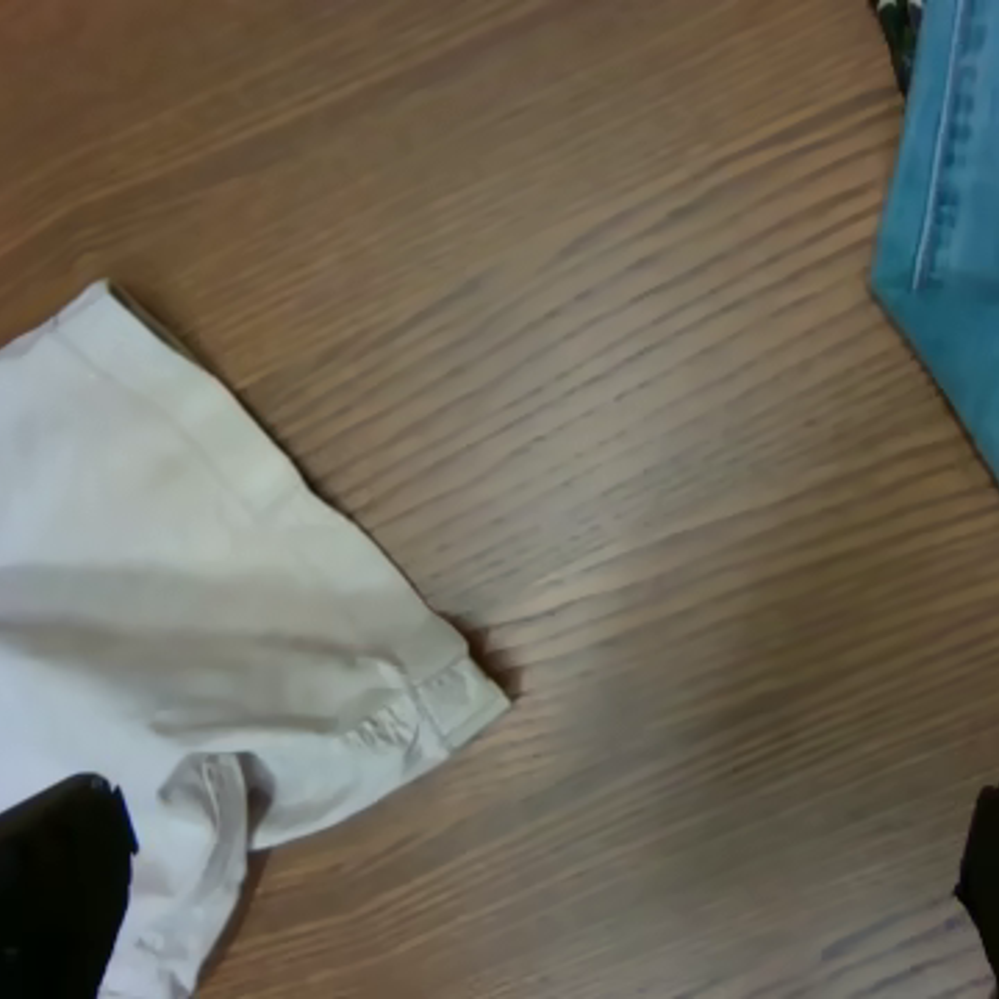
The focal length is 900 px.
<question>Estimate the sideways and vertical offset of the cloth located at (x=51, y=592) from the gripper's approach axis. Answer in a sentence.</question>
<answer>Shift 8.3 inches to the left and 4.9 inches down.</answer>
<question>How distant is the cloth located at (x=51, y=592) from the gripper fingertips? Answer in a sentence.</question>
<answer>I estimate 13.9 inches.</answer>
